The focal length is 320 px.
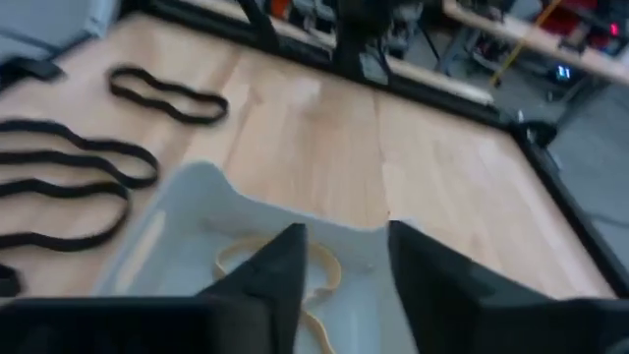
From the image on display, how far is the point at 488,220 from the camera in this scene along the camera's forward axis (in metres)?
0.41

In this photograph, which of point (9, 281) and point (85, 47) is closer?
point (9, 281)

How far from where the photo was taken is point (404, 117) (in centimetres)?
53.7

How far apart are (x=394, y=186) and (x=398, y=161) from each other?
0.05 metres

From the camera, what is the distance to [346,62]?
0.56 metres

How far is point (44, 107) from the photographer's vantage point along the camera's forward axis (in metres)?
0.32

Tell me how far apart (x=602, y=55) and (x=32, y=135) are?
10.623ft

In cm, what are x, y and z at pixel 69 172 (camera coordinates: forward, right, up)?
(27.6, -21.6, 0.5)

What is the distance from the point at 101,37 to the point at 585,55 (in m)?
2.78

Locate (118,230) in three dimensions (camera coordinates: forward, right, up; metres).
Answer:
(0.254, -0.159, -0.042)

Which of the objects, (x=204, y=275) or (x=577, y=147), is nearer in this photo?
(x=204, y=275)

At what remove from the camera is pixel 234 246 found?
0.27m

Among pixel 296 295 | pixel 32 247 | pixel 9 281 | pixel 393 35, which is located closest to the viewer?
pixel 296 295

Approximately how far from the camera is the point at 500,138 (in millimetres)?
597

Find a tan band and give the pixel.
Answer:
(226, 254)

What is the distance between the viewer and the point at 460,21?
210.5 centimetres

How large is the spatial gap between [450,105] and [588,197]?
246.2cm

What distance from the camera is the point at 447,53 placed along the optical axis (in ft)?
7.68
